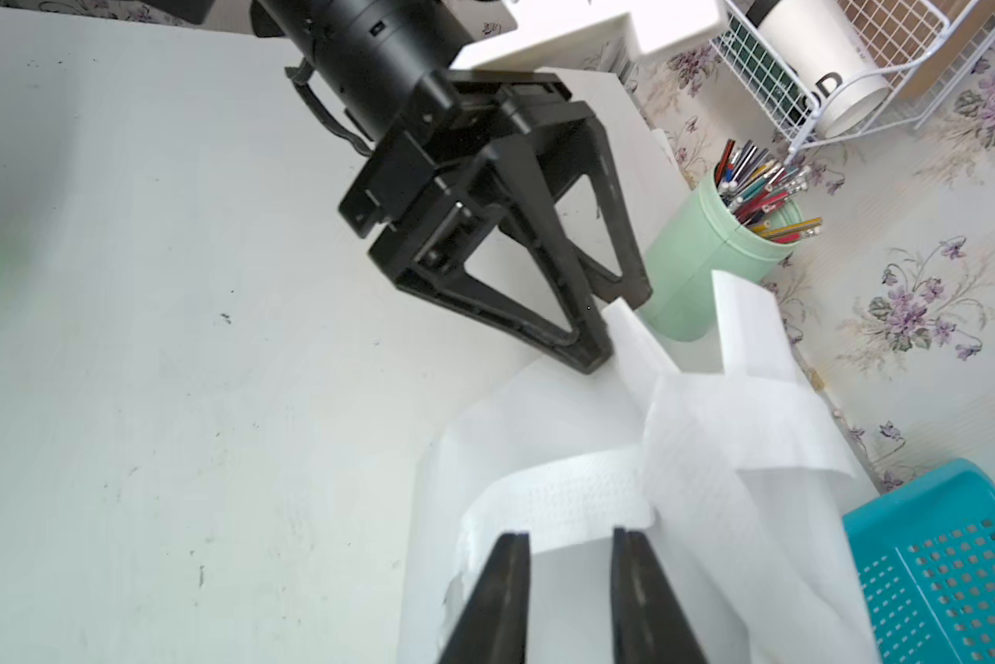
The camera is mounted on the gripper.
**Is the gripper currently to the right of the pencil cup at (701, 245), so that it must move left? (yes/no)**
no

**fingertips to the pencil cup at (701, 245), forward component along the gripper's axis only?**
37.6 centimeters from the fingertips.

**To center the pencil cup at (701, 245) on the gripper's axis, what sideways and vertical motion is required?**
Go 12.3 centimeters to the right and 11.6 centimeters down.

